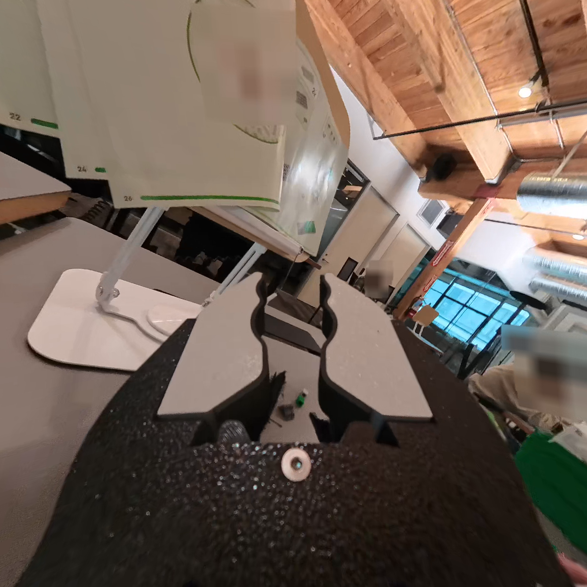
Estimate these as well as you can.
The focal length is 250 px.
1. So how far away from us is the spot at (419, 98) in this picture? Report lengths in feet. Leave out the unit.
11.2
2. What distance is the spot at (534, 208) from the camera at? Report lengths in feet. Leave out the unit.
8.9
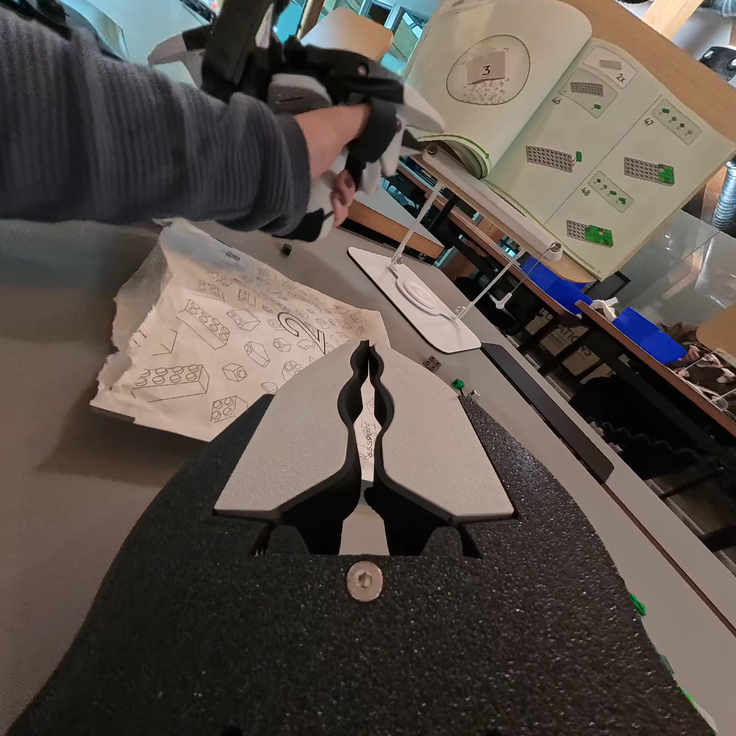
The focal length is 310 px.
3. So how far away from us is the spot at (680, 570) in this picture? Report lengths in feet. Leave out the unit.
1.1
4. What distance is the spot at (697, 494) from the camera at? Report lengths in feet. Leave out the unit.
9.4
